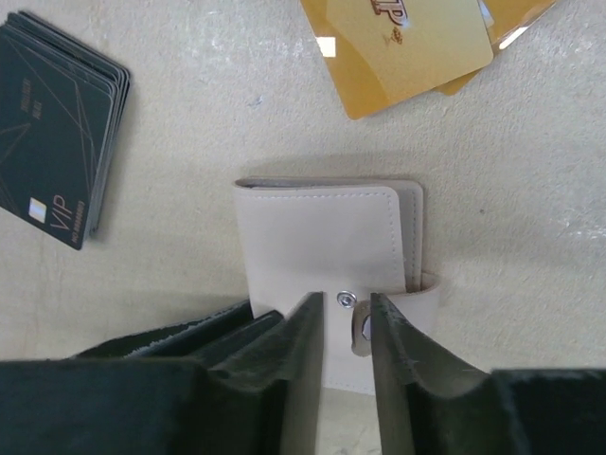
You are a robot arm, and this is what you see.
Quick sanity check: is the card holder at (329, 229) closer than 60 millimeters to the end effector tips? Return a boolean.
Answer:
true
Quick sanity check: is the black credit card at (60, 84) closer than 81 millimeters to the end effector tips? Return a boolean.
Answer:
false
Quick sanity check: is the orange-yellow card at (400, 45) closer than 200 millimeters to the end effector tips? Return a boolean.
Answer:
true
